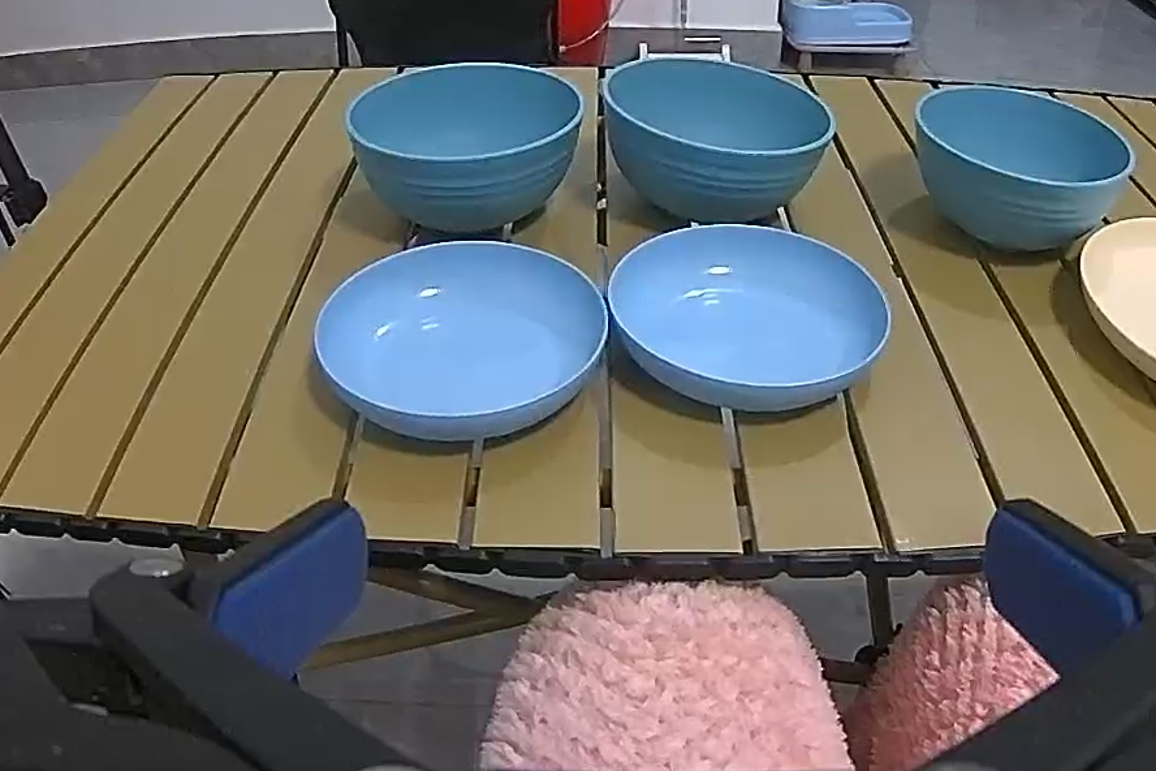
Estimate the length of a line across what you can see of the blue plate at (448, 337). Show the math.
Physical span ≈ 14.2 cm
Edge pixels: (315, 341), (604, 341)
Span in the image = 604 - 315 = 289 px
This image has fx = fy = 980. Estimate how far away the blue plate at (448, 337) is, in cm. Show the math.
Depth = focal length · physical span / span in the image = 980 · 14.2 / 289 = 48.2 cm
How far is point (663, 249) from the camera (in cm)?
53.5
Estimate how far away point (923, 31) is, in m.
2.54
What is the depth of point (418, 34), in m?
1.24
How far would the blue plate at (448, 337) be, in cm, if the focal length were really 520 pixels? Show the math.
Depth = focal length · physical span / span in the image = 520 · 14.2 / 289 = 25.6 cm
